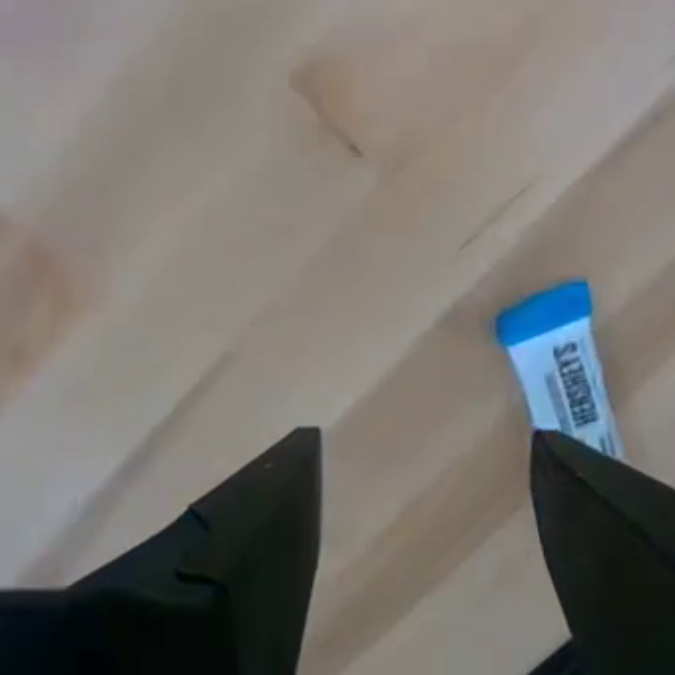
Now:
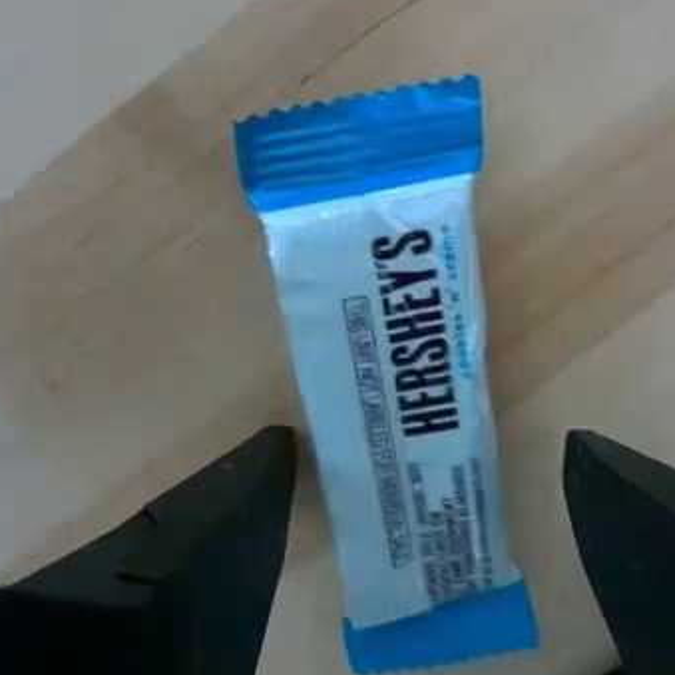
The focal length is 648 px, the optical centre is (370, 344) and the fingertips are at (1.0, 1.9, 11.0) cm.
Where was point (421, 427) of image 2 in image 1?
[582, 422]
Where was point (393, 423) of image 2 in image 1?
[571, 421]
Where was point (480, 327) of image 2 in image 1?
[601, 375]
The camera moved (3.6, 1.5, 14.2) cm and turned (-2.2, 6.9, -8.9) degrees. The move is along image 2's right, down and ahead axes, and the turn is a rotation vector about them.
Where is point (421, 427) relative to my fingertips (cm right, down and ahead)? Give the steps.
Same point in image 1: (582, 422)
Lens distortion: small
Corrected for the turn = (582, 422) rotated by (2.2, -6.9, 8.9) degrees = (486, 420)
Shift in x = 486 - 421 = 65 px
Pixels from centre = 486 - 370 = 116 px
Depth = (focal length * move right - pixels from centre * move ahead) / shift = (648 * 3.6 - 116 * 14.2) / 65 = (2332.8 - 1647.2) / 65 = 685.6 / 65 = 10.5 cm
Right of the camera = (x - centre x) * depth / focal length = (421 - 370) * 10.5 / 648 = 0.8 cm
Down from the camera = (y - centre y) * depth / focal length = (427 - 344) * 10.5 / 648 = 1.3 cm
Offset = (right, down, depth) - fingertips = (0.8, 1.3, 10.5) - (1.0, 1.9, 11.0) = (-0.2, -0.6, -0.5) cm
If I closed now, would that point be between the fingertips? yes
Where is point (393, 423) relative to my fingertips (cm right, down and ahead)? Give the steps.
Same point in image 1: (571, 421)
Lens distortion: small
Corrected for the turn = (571, 421) rotated by (2.2, -6.9, 8.9) degrees = (476, 417)
Shift in x = 476 - 393 = 83 px
Pixels from centre = 476 - 370 = 106 px
Depth = (focal length * move right - pixels from centre * move ahead) / shift = (648 * 3.6 - 106 * 14.2) / 83 = (2332.8 - 1505.2) / 83 = 827.6 / 83 = 10.0 cm
Right of the camera = (x - centre x) * depth / focal length = (393 - 370) * 10.0 / 648 = 0.4 cm
Down from the camera = (y - centre y) * depth / focal length = (423 - 344) * 10.0 / 648 = 1.2 cm
Offset = (right, down, depth) - fingertips = (0.4, 1.2, 10.0) - (1.0, 1.9, 11.0) = (-0.6, -0.7, -1.0) cm
If I closed now, would that point be between the fingertips? maybe
